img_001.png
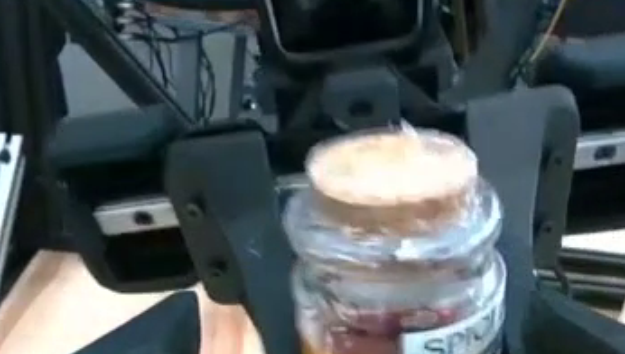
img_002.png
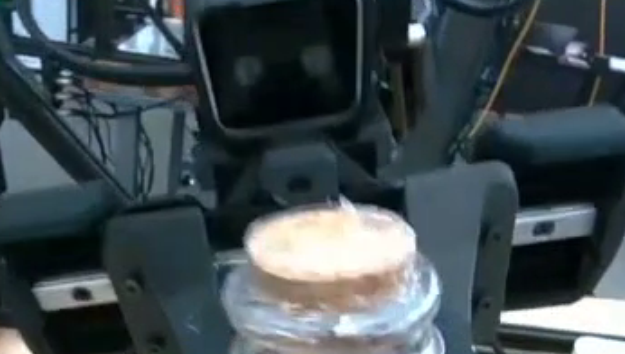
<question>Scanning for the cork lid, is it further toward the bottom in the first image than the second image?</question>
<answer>no</answer>
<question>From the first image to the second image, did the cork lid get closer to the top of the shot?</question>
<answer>no</answer>
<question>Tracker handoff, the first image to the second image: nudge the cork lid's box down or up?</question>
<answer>down</answer>
